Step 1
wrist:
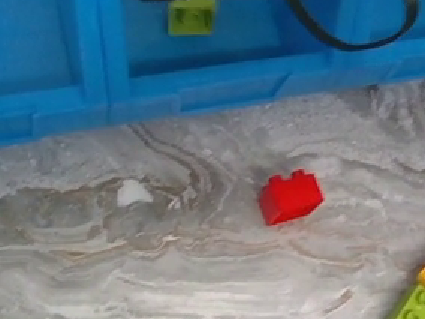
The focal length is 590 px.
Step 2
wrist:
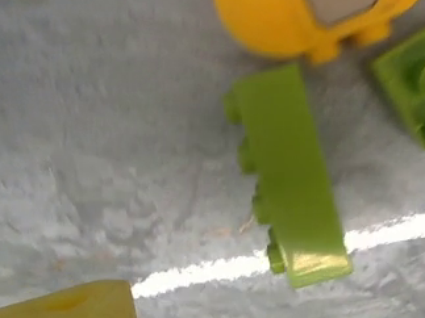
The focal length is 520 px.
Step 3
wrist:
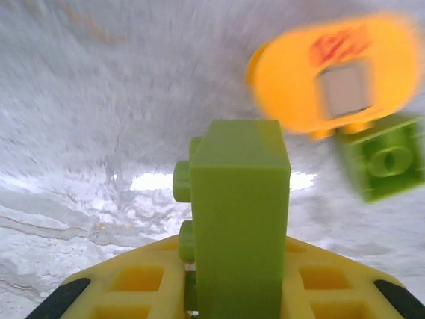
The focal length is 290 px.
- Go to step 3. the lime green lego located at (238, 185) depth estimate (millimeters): 53
